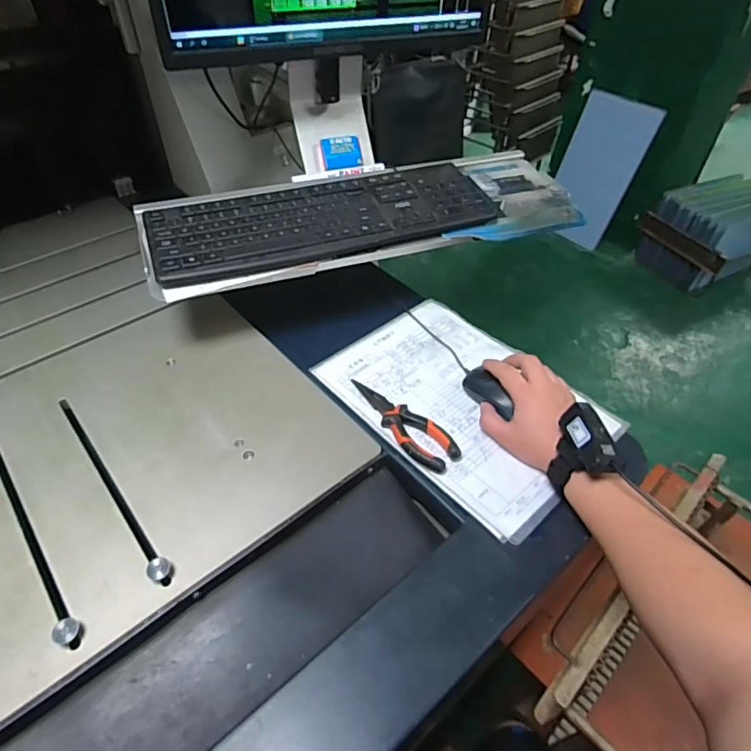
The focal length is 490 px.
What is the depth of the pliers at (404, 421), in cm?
55.6
